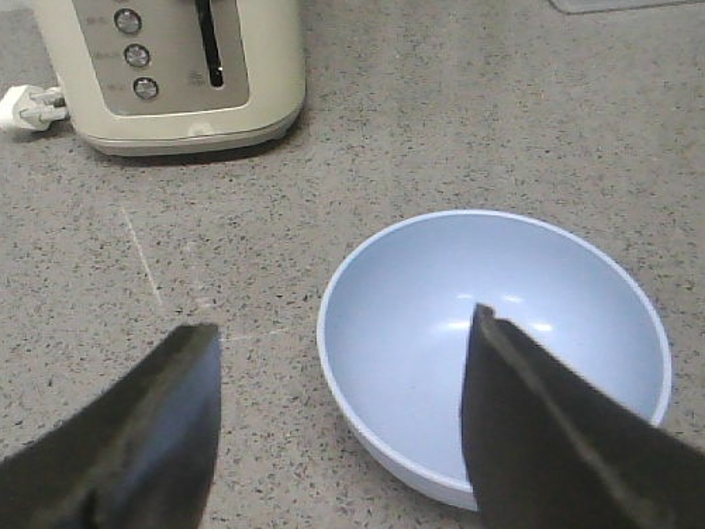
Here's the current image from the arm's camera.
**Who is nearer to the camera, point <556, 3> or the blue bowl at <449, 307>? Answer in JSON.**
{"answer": "blue bowl at <449, 307>"}

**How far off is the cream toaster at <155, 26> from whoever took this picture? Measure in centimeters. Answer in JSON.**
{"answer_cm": 35.7}

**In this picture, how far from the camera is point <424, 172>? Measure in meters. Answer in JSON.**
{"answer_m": 0.426}

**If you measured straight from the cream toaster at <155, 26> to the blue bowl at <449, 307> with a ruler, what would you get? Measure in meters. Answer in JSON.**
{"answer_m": 0.212}

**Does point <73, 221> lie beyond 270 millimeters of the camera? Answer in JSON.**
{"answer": true}

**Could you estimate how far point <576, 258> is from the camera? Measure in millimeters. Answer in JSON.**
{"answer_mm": 307}

